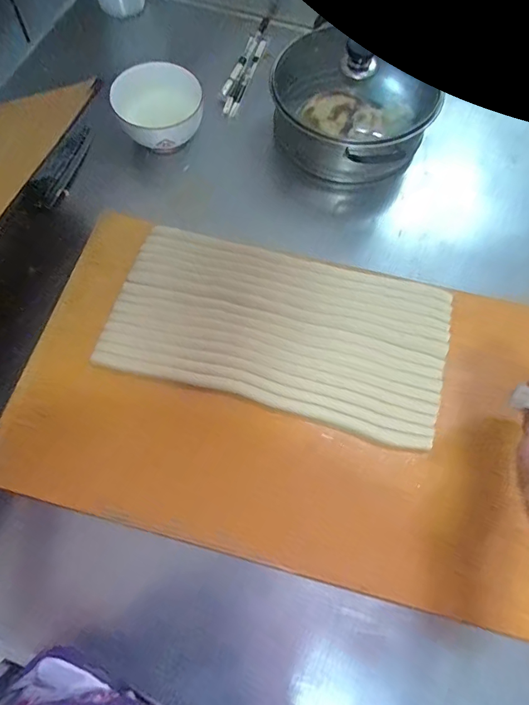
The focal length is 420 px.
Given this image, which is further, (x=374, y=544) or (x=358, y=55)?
(x=358, y=55)

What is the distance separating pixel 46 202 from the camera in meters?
0.65

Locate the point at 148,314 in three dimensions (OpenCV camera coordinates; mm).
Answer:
(-158, -52, 578)

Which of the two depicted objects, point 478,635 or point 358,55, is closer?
point 478,635

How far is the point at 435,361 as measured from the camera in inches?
21.22

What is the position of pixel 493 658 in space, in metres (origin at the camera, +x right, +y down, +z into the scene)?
(0.243, 0.325, 0.448)

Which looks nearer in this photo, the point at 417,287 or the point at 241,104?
the point at 417,287

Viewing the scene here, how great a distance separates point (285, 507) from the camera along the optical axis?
0.52 metres

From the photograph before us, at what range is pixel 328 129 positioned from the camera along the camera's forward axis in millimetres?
700

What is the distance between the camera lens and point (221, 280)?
0.60 metres

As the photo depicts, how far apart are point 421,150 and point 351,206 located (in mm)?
142

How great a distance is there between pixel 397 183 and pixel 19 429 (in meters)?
0.68

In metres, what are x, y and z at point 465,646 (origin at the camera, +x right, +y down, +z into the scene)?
(0.215, 0.314, 0.451)

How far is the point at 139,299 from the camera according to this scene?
0.59 m

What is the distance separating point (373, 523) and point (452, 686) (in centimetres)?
17.4

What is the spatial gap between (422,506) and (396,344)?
0.20 meters

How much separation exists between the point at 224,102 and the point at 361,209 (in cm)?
30.7

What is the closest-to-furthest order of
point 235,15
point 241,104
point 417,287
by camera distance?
point 417,287, point 241,104, point 235,15

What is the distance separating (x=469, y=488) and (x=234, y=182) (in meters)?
0.60

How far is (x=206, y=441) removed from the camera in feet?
1.83

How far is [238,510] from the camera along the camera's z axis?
528 millimetres

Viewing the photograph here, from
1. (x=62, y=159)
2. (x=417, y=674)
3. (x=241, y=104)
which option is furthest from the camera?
(x=241, y=104)

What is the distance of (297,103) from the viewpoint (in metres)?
0.77
